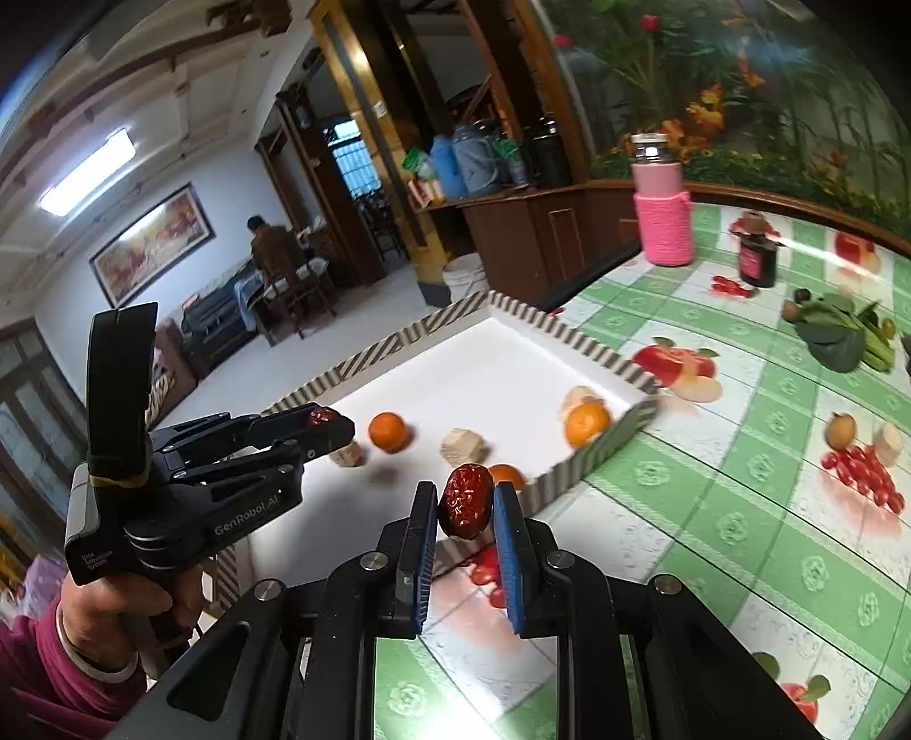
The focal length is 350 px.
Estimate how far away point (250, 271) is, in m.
3.688
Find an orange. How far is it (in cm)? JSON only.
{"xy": [590, 417], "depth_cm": 21.1}
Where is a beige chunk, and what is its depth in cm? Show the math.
Position in the image: (463, 445)
Edges: (449, 462), (477, 434)
Span in pixels = sqrt((477 - 449)^2 + (462 - 434)^2) = 40 px
Actual span: about 2.8 cm
Distance = focal length * actual span / span in pixels = 350 * 2.8 / 40 = 24.5 cm
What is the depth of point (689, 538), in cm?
15.9
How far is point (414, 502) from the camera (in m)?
0.108
